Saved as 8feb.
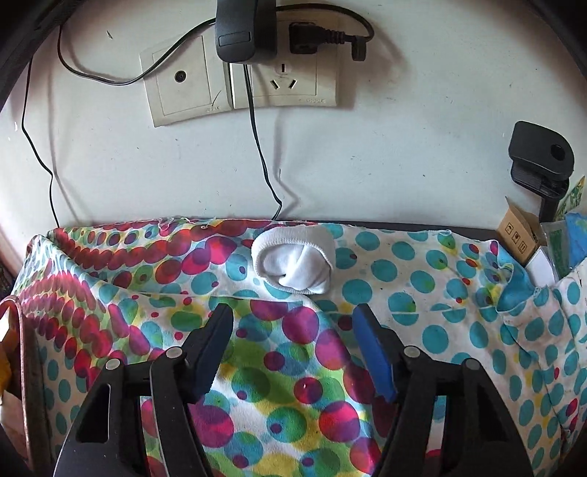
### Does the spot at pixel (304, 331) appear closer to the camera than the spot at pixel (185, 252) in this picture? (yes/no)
yes

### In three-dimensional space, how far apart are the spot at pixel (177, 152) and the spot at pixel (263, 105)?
0.101 m

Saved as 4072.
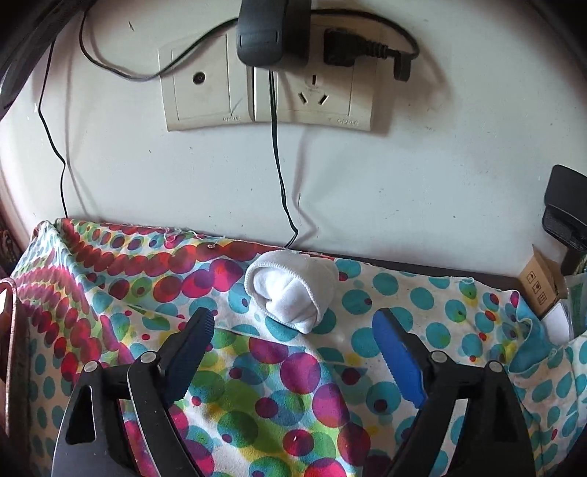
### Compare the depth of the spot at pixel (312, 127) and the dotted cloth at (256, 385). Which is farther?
the spot at pixel (312, 127)

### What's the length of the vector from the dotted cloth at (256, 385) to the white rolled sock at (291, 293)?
0.066 m

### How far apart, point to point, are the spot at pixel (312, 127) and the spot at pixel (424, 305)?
0.172 m

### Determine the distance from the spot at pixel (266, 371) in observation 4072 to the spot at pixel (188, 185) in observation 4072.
0.183 m

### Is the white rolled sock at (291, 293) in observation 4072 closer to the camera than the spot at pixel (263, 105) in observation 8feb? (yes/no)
yes

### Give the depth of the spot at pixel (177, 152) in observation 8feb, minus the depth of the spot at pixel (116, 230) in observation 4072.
-0.048 m

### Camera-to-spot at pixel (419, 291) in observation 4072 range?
0.180 m

